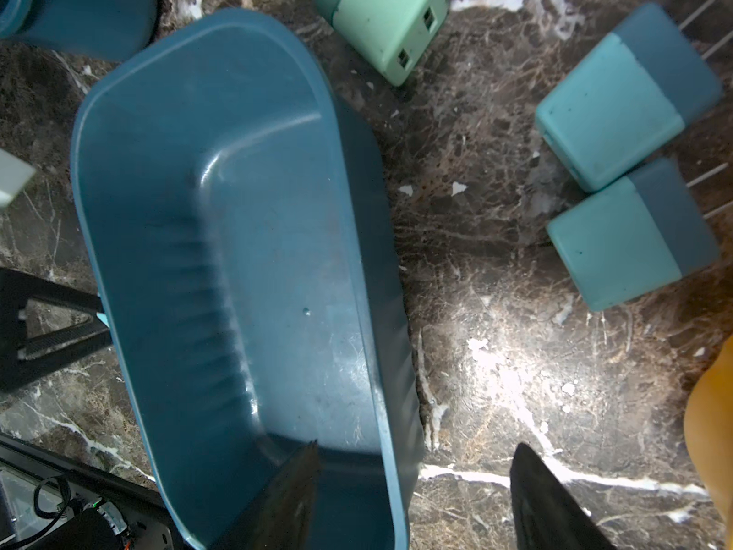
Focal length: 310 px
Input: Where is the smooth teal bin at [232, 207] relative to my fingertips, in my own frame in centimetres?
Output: Left by 11.9 cm, up by 3.7 cm and forward by 13.8 cm.
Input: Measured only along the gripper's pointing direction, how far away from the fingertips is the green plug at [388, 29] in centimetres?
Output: 10.2 cm.
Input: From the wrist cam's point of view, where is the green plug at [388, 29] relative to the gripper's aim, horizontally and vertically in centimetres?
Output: Left by 1.1 cm and up by 11.9 cm.
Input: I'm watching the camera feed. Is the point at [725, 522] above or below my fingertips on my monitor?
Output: Below.
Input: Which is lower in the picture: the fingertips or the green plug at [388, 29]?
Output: The fingertips.
